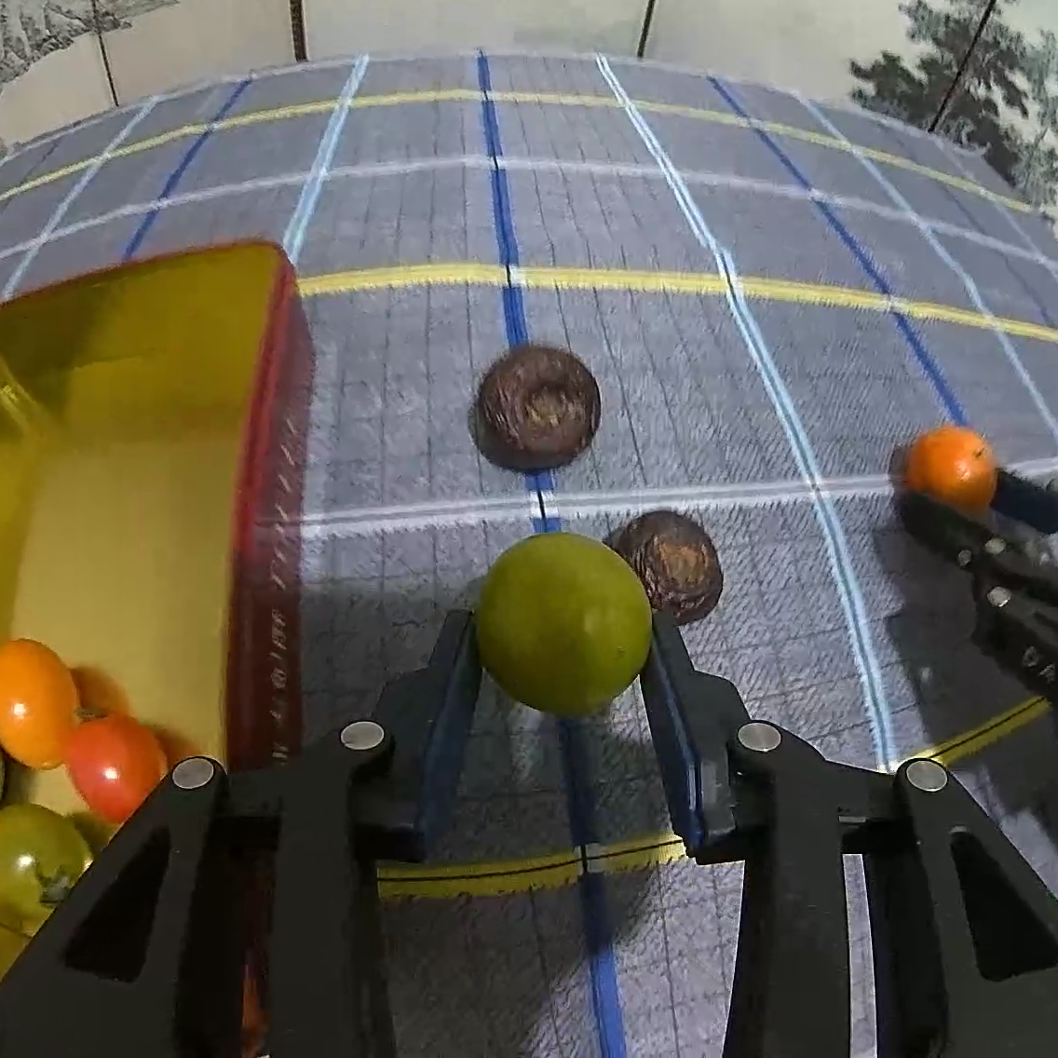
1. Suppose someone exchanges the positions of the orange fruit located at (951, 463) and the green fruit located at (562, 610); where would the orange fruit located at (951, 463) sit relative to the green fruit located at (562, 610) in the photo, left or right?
left
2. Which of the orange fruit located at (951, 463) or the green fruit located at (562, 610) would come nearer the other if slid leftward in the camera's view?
the orange fruit
